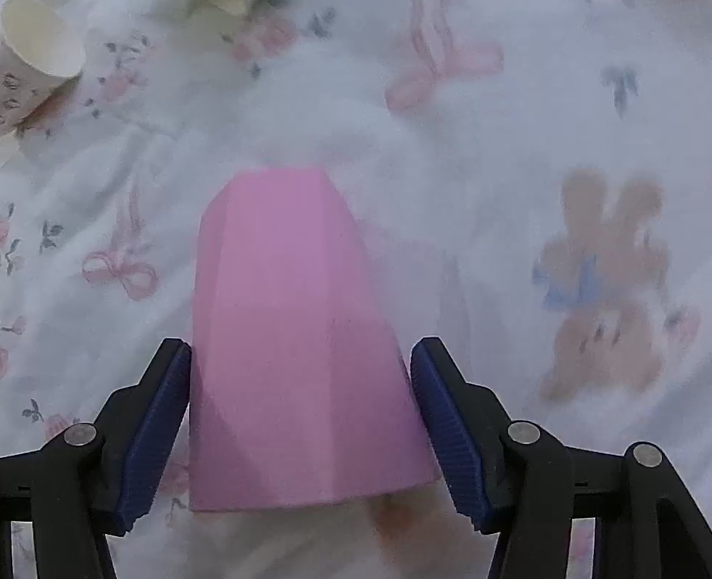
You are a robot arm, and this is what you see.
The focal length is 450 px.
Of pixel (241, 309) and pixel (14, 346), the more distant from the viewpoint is pixel (14, 346).
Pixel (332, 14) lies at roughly 168 mm from the camera.
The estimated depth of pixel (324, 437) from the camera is 94 mm.
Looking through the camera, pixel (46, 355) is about 194 mm away.
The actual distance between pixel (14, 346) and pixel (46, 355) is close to 32 mm.
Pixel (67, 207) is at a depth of 202 mm.
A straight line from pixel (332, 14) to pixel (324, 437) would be 168 mm long.
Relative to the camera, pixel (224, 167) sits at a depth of 179 mm.
